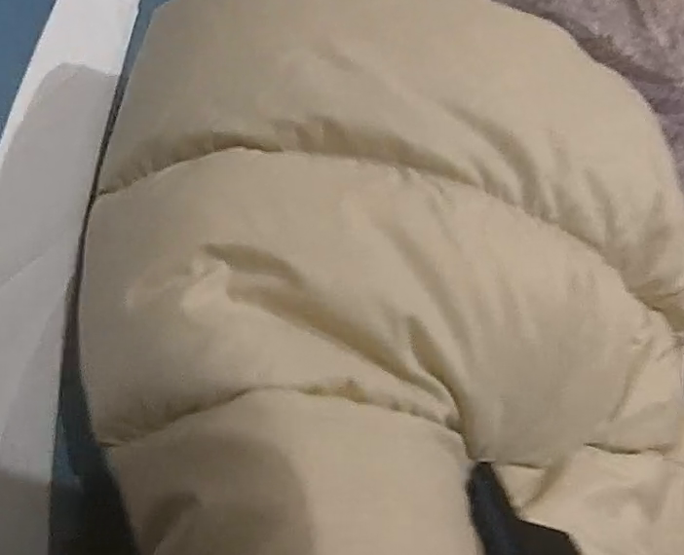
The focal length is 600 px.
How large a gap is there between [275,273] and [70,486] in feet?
0.23

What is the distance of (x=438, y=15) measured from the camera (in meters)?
0.13

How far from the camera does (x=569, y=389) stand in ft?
0.40

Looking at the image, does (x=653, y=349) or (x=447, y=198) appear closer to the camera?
(x=447, y=198)

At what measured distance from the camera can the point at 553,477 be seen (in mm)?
124

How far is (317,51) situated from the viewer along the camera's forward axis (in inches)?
4.61

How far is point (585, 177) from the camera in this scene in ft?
0.40

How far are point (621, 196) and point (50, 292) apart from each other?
0.14 m

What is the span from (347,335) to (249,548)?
0.128 ft

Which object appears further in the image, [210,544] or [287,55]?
[287,55]

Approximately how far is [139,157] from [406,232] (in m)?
0.06

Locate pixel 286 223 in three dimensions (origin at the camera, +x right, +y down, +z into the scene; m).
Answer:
(-0.009, -0.009, 0.104)

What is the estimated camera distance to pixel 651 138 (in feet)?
0.47

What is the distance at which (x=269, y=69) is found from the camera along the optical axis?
0.12 m

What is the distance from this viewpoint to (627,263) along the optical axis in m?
0.13

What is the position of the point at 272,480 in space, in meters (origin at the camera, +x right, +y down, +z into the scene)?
(-0.011, 0.031, 0.088)

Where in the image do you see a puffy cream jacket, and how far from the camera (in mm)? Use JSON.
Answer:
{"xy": [385, 305], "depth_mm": 102}

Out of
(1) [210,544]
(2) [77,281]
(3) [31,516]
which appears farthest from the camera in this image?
(2) [77,281]
